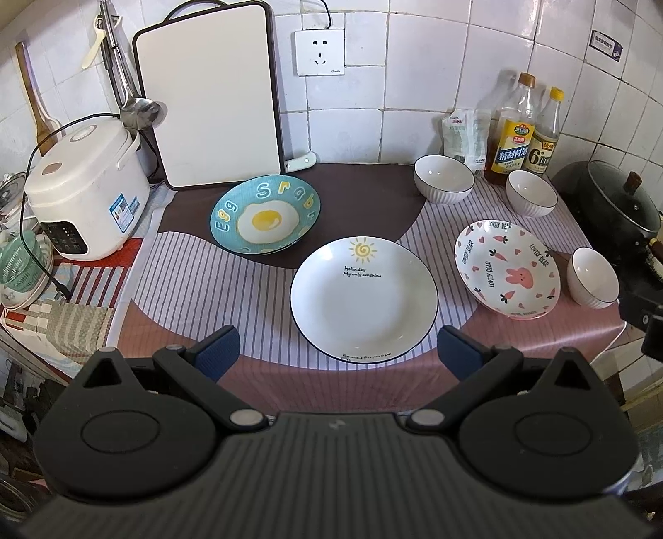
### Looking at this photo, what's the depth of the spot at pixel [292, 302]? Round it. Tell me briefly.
About 15 inches.

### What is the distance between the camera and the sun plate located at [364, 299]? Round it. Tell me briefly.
Depth: 16 inches.

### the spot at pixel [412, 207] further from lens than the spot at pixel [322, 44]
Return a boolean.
True

